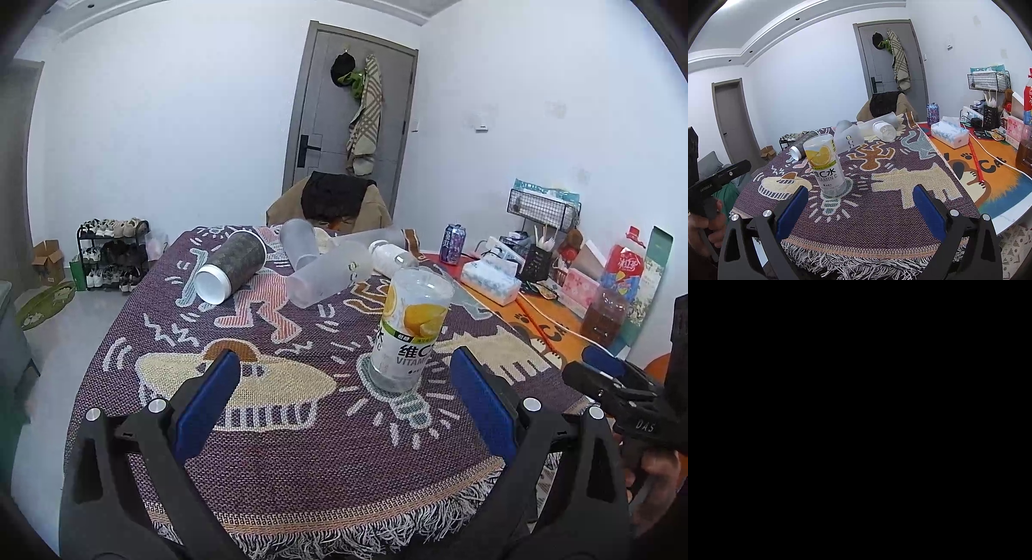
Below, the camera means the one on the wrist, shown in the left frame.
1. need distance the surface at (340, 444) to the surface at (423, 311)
Approximately 146 mm.
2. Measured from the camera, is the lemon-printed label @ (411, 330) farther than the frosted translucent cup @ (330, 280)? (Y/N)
N.
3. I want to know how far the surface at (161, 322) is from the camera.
That's 307 mm.
